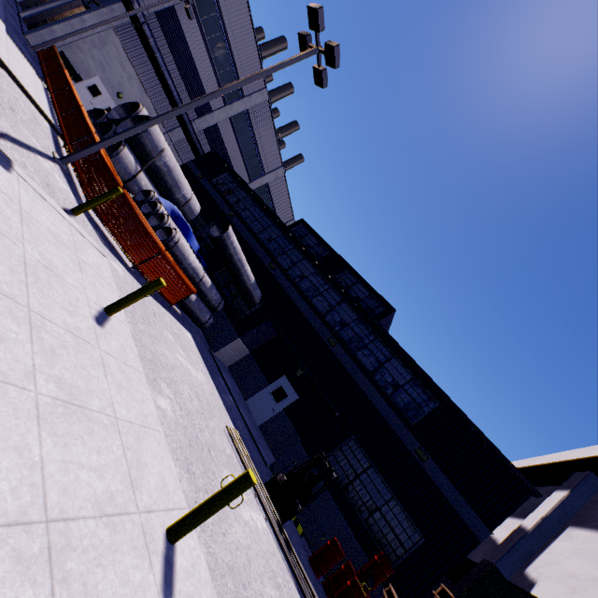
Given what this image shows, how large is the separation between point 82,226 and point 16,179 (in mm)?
2542

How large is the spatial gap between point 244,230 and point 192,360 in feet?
38.3

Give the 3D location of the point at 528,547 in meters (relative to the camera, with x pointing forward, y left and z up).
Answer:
(10.20, -7.82, -8.46)

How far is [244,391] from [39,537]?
14323mm

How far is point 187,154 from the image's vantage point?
28094mm

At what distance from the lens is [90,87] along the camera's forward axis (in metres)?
21.6

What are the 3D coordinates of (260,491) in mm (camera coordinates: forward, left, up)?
(8586, 1113, -5514)

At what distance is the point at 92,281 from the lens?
6.02 meters

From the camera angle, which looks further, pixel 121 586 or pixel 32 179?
pixel 32 179

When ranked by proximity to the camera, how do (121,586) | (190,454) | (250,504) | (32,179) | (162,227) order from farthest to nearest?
(162,227), (250,504), (32,179), (190,454), (121,586)

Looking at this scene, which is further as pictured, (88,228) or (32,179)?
(88,228)

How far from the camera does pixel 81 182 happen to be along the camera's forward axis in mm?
9594

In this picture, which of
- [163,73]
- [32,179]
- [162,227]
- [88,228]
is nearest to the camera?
[32,179]

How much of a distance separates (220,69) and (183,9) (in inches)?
169

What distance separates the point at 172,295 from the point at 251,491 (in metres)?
7.57

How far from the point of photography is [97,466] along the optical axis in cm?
326

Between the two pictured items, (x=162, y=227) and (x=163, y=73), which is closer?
(x=162, y=227)

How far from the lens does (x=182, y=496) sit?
4523 mm

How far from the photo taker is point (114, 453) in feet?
12.0

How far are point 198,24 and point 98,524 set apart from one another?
1197 inches

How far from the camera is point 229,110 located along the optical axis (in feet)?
89.6

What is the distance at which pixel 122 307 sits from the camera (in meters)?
5.86

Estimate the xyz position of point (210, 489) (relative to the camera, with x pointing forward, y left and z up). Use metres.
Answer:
(5.96, 1.76, -3.79)
